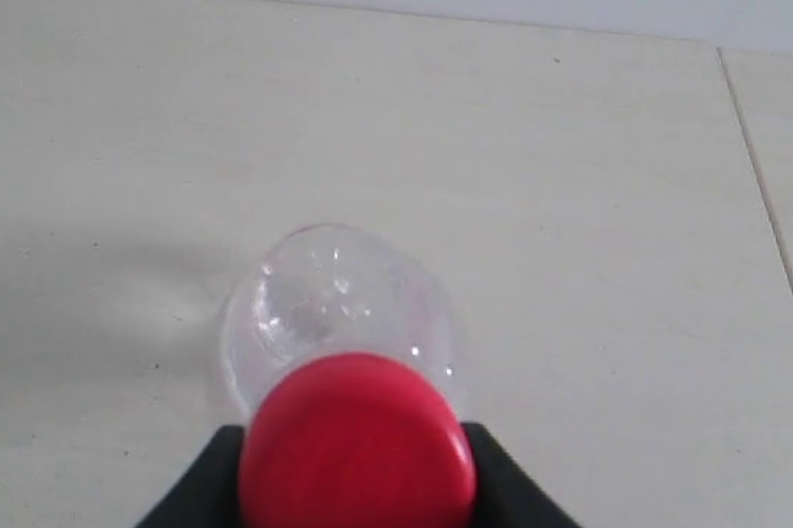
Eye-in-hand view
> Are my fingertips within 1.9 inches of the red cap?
yes
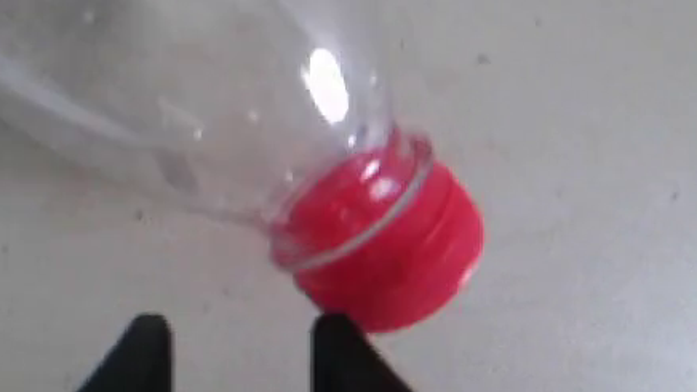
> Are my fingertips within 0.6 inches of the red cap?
no
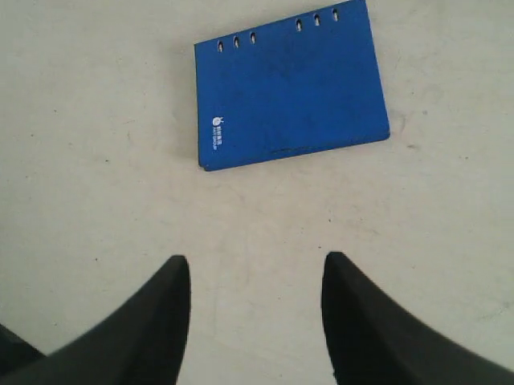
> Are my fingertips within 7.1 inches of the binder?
no
